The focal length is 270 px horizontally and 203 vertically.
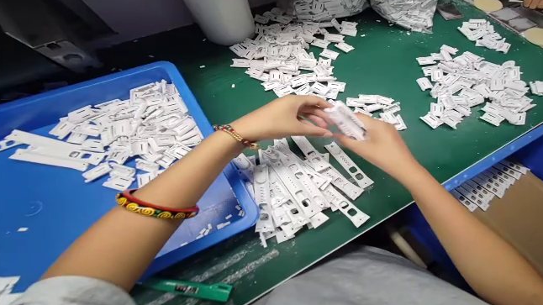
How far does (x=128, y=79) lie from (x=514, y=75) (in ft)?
2.409

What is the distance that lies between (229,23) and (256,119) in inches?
14.54

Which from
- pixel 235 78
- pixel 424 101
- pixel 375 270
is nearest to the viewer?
pixel 375 270

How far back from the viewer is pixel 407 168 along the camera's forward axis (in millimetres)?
310

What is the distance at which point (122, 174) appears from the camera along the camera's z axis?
1.640 ft

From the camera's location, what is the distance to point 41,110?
0.554 meters

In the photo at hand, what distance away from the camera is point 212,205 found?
46.3cm

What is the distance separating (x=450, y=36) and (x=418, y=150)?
0.392 metres

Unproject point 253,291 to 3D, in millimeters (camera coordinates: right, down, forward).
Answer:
(-17, 233, 427)

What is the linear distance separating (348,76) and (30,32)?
48.7cm

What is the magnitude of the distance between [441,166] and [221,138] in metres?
0.368

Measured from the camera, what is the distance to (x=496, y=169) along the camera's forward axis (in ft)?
2.152

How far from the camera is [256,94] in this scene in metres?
0.519

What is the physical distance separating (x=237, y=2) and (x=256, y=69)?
16.5 centimetres

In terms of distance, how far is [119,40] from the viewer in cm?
60.6

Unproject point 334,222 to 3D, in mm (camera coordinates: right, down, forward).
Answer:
(95, 134, 428)

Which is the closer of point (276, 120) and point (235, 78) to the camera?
point (276, 120)

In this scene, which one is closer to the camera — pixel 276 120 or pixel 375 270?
pixel 276 120

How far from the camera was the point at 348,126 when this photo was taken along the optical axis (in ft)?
1.102

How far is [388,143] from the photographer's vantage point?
0.316 meters

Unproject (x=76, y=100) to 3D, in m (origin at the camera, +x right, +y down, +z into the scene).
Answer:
(-0.346, -0.130, 0.569)

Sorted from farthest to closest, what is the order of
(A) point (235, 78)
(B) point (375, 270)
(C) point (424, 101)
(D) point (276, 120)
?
(A) point (235, 78) > (C) point (424, 101) > (B) point (375, 270) > (D) point (276, 120)
